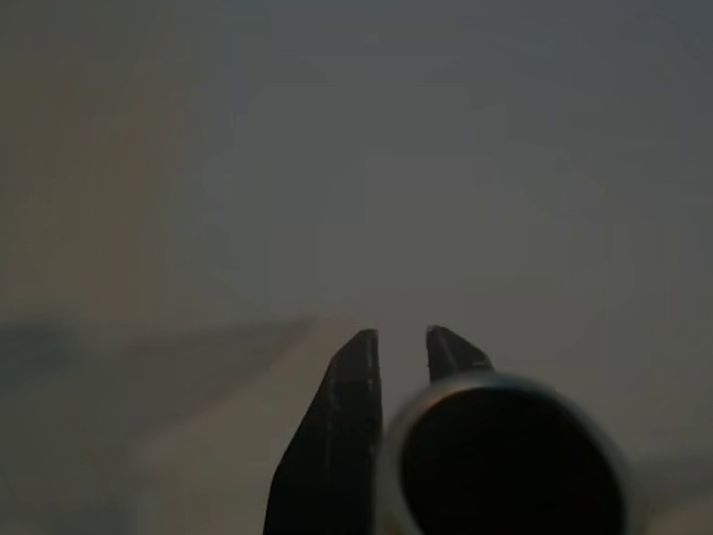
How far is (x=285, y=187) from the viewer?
132 mm

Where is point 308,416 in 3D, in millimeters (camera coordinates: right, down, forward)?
(-7, 20, 79)

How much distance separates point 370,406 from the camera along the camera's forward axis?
0.08 metres

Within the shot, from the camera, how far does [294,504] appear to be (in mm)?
68

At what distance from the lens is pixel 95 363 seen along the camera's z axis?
15.1 cm

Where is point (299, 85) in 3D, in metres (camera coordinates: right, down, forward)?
(-0.011, -0.036, 0.119)

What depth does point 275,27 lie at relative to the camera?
0.368ft

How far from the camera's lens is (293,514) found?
67 millimetres

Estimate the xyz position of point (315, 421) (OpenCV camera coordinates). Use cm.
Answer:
(-0.5, 2.0, 7.7)

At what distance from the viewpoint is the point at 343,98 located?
123 mm

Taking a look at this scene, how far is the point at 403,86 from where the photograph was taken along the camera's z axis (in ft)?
0.41

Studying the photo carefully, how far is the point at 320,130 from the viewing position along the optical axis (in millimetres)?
126
